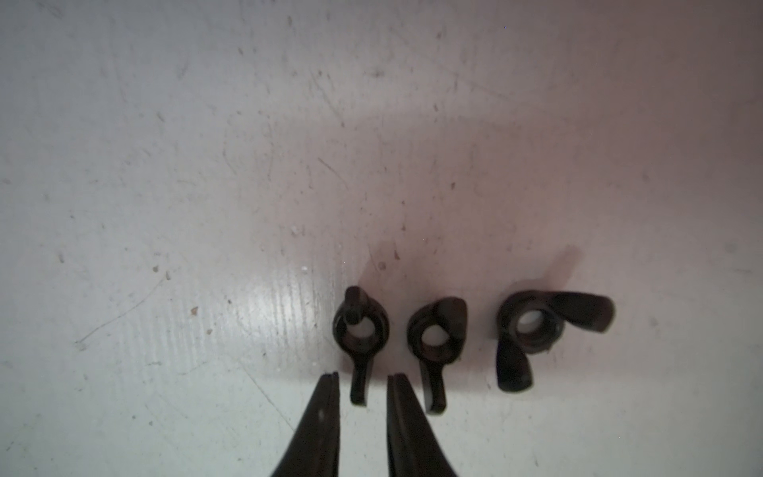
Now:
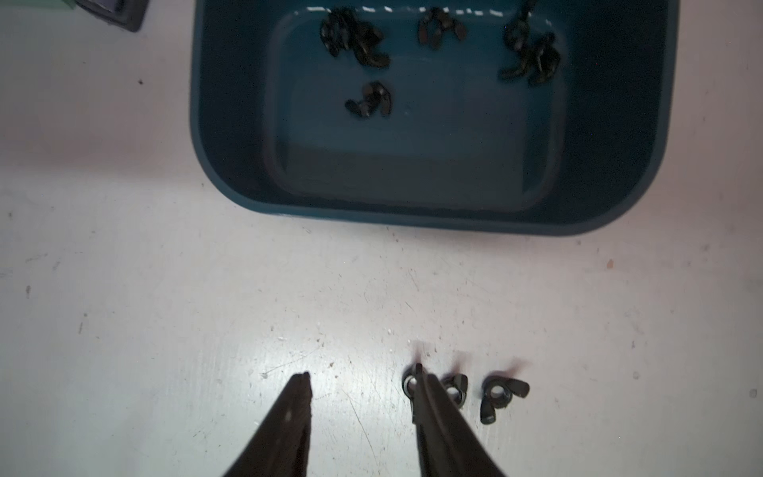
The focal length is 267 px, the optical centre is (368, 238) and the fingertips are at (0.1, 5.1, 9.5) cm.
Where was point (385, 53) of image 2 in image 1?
out of view
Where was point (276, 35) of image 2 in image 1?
out of view
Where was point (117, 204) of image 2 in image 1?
out of view
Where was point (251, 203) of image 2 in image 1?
out of view
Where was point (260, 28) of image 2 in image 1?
out of view
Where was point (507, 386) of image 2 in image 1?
[555, 308]
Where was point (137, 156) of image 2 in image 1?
out of view
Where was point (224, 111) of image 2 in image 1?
out of view
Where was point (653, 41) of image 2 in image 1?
out of view
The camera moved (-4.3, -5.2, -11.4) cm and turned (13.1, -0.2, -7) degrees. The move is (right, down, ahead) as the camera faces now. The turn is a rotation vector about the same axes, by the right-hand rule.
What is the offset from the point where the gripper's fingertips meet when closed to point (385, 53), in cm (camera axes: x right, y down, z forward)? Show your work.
Same point in image 1: out of view, so can't triangulate
Estimated depth ≈ 20.5 cm
Right of the camera ≈ 1.3 cm
Down from the camera ≈ -13.3 cm
Offset = (right, down, depth) - fingertips = (1.3, -13.3, 20.5) - (0.1, 5.1, 9.5) = (1.2, -18.4, 11.0) cm
Between the fingers? no
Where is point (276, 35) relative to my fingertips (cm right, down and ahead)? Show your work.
Same point in image 1: out of view, so can't triangulate
Estimated depth ≈ 20.7 cm
Right of the camera ≈ -7.1 cm
Down from the camera ≈ -14.7 cm
Offset = (right, down, depth) - fingertips = (-7.1, -14.7, 20.7) - (0.1, 5.1, 9.5) = (-7.2, -19.8, 11.2) cm
Between the fingers? no
